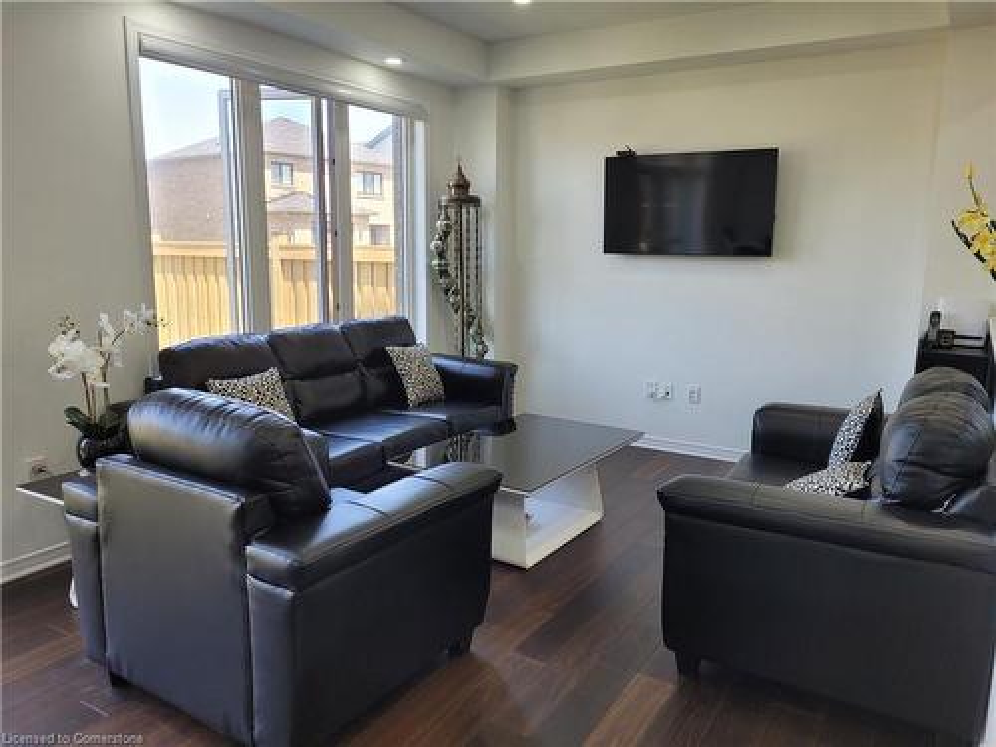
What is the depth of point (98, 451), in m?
2.87
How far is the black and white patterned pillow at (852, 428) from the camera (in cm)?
283.9
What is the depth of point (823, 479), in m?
2.44
